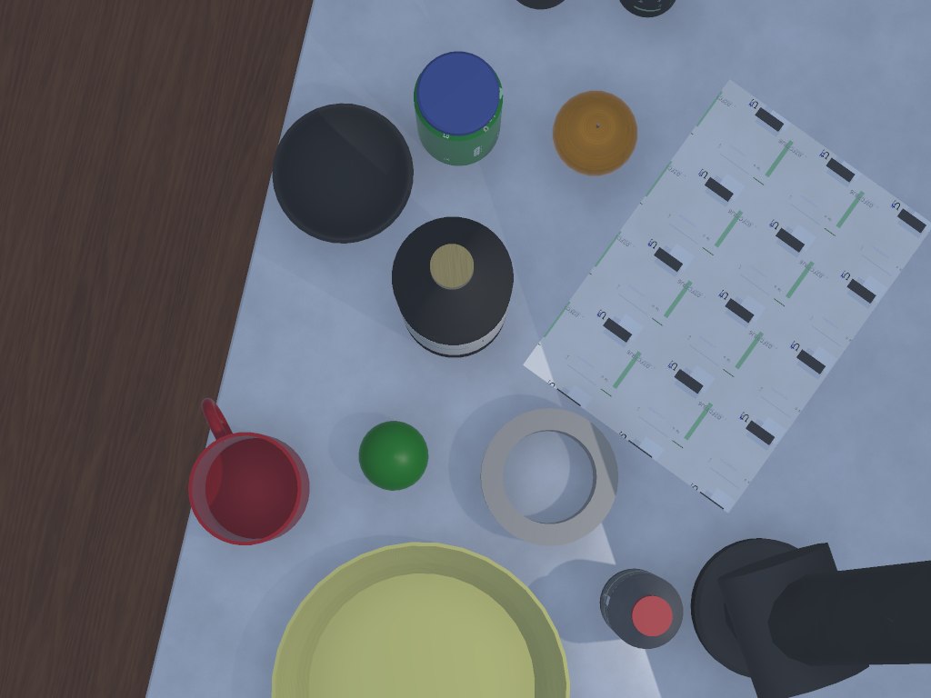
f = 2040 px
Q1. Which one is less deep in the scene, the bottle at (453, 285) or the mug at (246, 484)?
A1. bottle

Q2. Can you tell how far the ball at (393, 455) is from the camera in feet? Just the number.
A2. 5.4

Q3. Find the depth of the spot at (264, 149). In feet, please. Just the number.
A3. 8.4

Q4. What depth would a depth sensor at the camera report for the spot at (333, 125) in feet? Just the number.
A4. 5.6

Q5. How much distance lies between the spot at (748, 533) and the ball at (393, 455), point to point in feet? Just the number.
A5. 1.0

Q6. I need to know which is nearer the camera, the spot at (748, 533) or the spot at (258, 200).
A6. spot at (748, 533)

